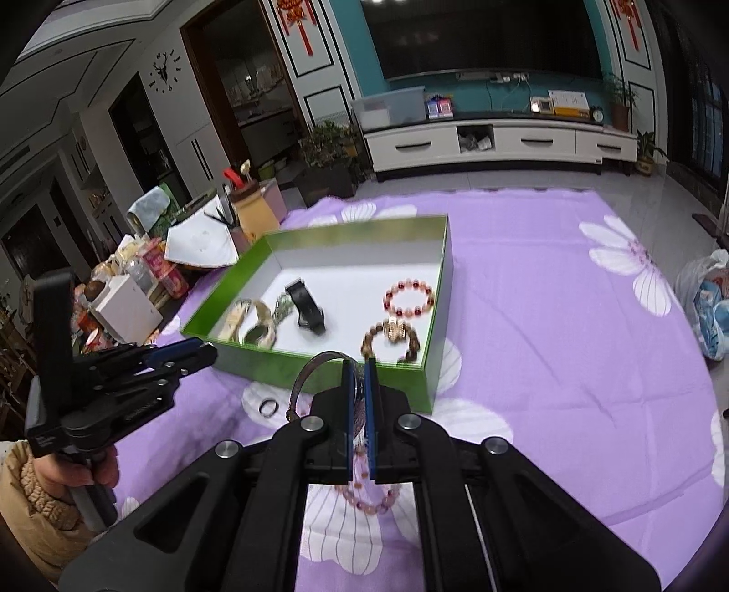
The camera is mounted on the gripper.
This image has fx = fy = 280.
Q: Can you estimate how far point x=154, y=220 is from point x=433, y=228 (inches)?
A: ~26.6in
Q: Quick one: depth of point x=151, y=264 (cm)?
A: It's about 45.1cm away.
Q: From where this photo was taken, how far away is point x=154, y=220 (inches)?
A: Around 22.1in.
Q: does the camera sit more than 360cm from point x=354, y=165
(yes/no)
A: no
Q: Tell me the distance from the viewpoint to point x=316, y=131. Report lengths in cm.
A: I'd say 178.3cm.
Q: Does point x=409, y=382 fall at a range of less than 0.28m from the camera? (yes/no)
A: yes
